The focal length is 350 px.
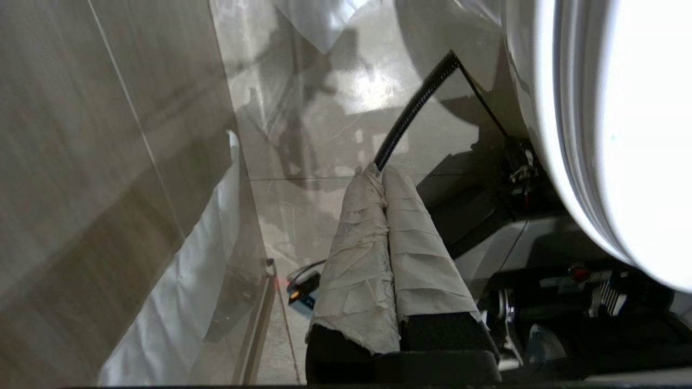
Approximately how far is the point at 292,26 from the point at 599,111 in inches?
19.84

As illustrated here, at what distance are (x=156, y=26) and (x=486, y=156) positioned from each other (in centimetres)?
57.3

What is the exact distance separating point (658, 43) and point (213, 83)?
0.559 m

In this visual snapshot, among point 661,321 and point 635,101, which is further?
point 661,321

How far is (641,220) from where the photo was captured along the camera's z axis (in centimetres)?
22.0

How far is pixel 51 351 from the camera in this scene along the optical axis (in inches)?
10.21

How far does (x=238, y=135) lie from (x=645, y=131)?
24.33 inches

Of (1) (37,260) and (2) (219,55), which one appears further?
(2) (219,55)

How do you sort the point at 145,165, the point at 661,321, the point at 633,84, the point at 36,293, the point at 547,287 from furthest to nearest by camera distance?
the point at 547,287 > the point at 661,321 > the point at 145,165 > the point at 36,293 > the point at 633,84

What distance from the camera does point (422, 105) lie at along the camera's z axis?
611mm

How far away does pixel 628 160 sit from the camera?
0.195m

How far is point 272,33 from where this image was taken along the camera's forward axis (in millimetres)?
575

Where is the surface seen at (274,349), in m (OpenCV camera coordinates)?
(-0.211, 0.436, 1.018)

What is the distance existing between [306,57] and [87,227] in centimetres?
42.7

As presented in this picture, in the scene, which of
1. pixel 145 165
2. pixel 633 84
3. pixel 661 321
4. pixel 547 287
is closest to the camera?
pixel 633 84

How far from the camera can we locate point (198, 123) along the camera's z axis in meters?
0.515

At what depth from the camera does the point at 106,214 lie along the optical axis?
319 millimetres

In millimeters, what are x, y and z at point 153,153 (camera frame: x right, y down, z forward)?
(-218, -51, 395)

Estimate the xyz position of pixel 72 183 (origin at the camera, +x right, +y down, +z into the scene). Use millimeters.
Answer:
(-222, -12, 281)

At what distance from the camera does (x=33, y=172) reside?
0.815ft

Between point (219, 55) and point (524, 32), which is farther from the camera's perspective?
point (219, 55)

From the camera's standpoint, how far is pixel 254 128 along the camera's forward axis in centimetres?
67.0

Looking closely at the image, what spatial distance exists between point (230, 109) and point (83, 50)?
33.0 centimetres
